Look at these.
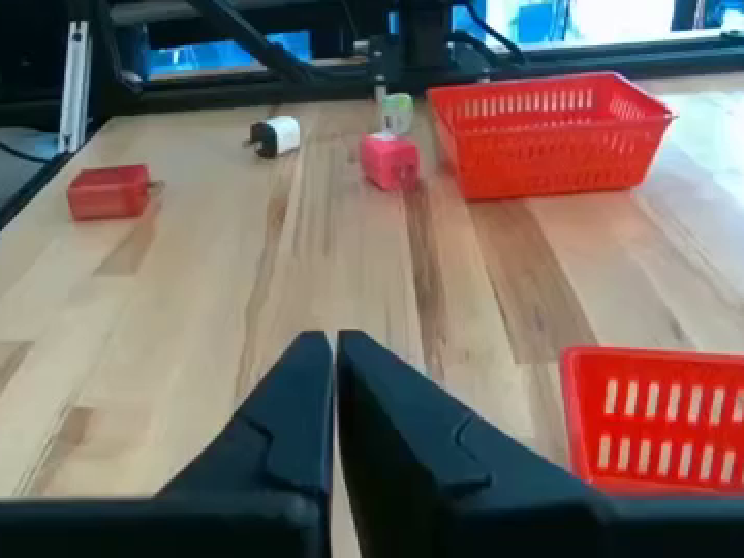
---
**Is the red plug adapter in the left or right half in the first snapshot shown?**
left

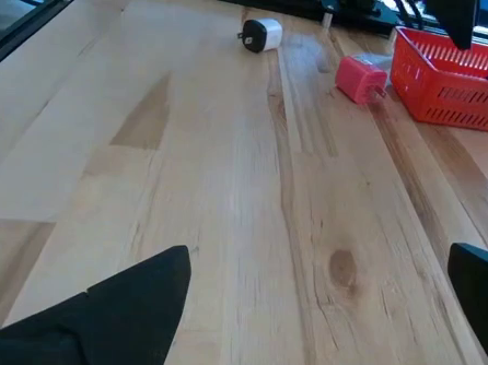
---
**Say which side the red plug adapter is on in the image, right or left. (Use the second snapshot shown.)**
right

